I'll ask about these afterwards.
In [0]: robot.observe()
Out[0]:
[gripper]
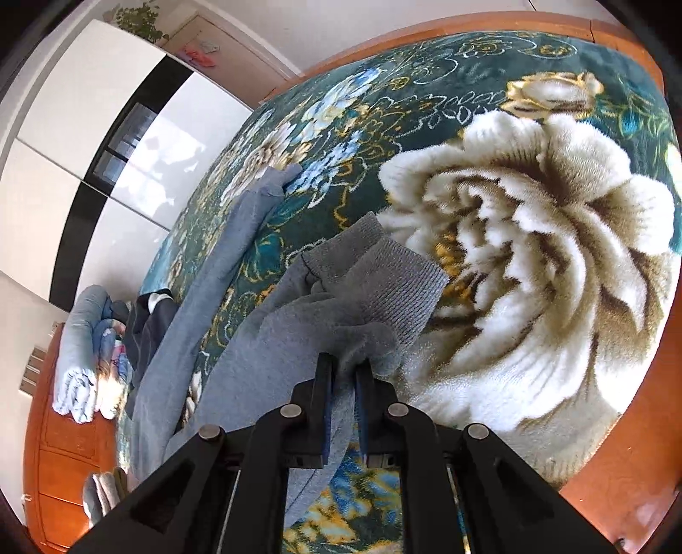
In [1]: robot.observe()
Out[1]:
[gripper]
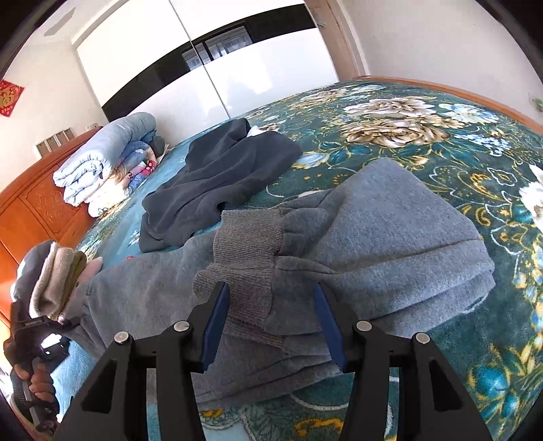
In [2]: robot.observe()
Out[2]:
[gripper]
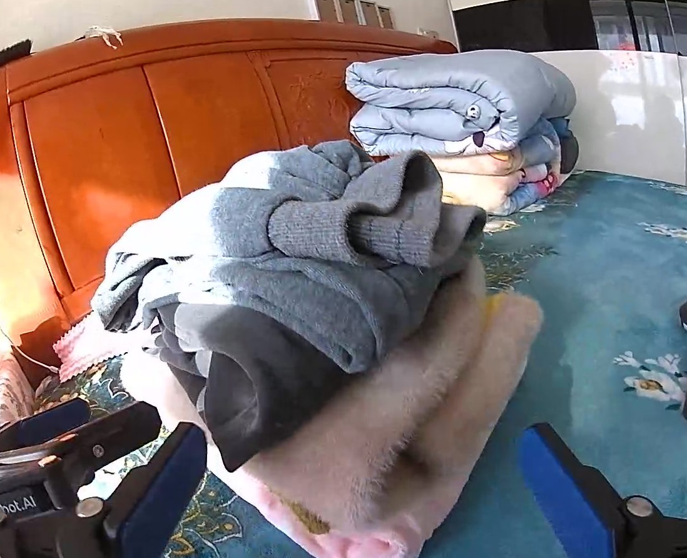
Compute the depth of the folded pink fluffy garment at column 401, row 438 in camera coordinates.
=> Depth: 156 mm.
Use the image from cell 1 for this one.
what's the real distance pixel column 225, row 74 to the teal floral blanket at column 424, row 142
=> Approximately 1685 mm.
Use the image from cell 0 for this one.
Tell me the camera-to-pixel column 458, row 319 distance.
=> Approximately 127 mm.
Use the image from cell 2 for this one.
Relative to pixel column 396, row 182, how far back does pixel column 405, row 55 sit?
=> Estimated 1029 mm.
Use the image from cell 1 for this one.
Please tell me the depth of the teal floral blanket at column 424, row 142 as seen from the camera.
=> The teal floral blanket at column 424, row 142 sits about 263 mm away.
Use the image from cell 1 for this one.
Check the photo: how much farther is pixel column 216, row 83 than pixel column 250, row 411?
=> Just about 1242 mm.
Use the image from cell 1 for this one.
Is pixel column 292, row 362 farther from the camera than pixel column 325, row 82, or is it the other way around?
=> Pixel column 325, row 82.
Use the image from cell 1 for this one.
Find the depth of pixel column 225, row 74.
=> I'd say 1319 mm.
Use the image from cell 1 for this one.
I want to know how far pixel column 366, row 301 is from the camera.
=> The camera is 105 mm from pixel column 366, row 301.
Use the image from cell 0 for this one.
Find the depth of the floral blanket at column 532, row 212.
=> Estimated at 112 mm.
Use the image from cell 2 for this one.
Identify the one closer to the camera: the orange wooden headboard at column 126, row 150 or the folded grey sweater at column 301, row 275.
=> The folded grey sweater, by the look of it.
